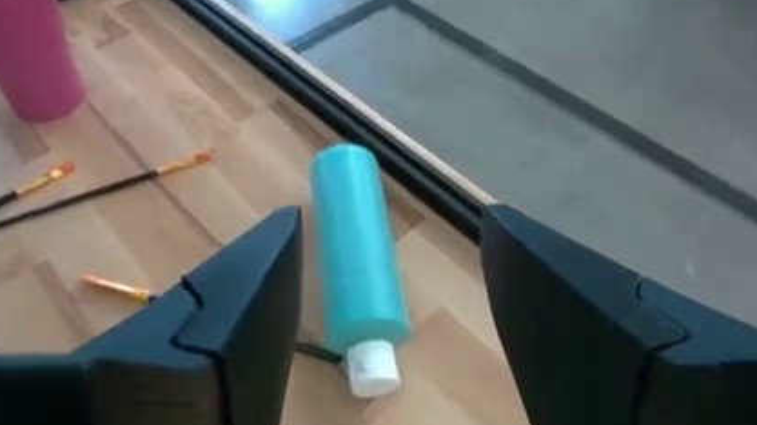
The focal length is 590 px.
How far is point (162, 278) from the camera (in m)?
0.40
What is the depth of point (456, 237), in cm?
41.8
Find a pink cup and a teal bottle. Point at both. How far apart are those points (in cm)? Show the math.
Pink cup: pixel (2, 9), depth ≈ 41.9 cm
Teal bottle: pixel (365, 313), depth ≈ 32.8 cm
Gap in the image plane ≈ 31.8 cm
Depth gap = 41.9 - 32.8 = 9.1 cm
Total distance = √(gap in the image plane² + depth gap²) = √(31.8² + 9.1²) = 33.1 cm
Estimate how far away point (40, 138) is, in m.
0.48
